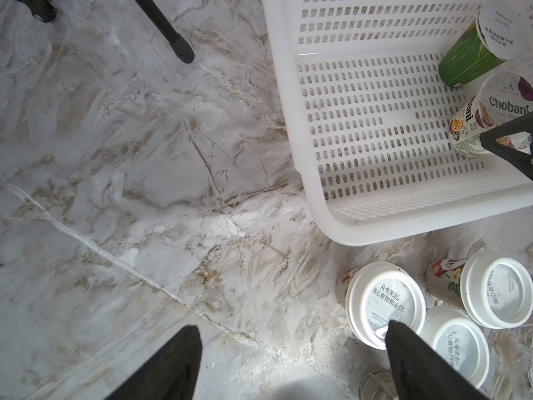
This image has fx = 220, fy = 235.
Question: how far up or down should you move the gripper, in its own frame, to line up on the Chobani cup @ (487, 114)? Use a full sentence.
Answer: The TCP, moving up or down in the tool frame to center on the Chobani cup @ (487, 114), needs to go 0.061 m up.

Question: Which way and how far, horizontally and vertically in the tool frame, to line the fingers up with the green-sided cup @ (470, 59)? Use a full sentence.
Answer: The sideways and vertical offset from the gripper's axis to the green-sided cup @ (470, 59) is 0.208 m to the right and 0.114 m up.

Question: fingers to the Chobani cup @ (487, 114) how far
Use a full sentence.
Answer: The distance from the fingertips to the Chobani cup @ (487, 114) is 0.304 m.

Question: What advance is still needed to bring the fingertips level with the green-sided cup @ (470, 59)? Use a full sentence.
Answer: The forward distance from the fingertips along the tool axis to the green-sided cup @ (470, 59) is 0.247 m.

